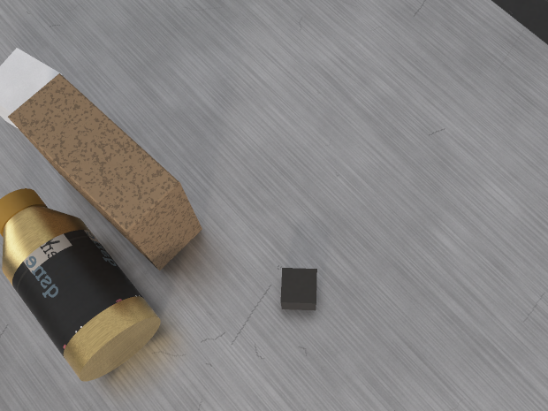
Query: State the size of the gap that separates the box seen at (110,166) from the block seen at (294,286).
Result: About 59 millimetres.
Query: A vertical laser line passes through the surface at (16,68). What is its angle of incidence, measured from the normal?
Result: About 0 deg.
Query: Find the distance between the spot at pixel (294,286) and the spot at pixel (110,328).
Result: About 102 millimetres.
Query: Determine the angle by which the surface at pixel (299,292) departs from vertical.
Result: About 90 deg.
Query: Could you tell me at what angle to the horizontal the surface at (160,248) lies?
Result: About 90 deg.
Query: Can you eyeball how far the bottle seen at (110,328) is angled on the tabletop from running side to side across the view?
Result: About 50 deg.
